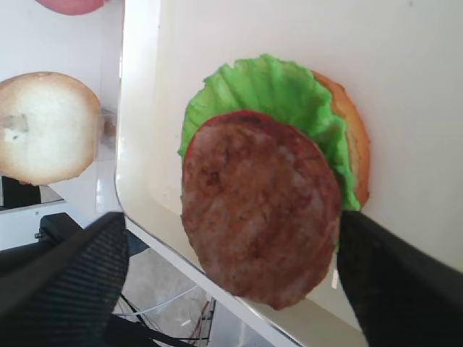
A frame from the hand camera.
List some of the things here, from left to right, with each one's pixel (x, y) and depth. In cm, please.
- top burger bun: [50, 127], 28.8 cm
- brown burger patty: [262, 202], 16.4 cm
- green lettuce leaf: [286, 92], 17.2 cm
- white tray: [399, 61], 15.4 cm

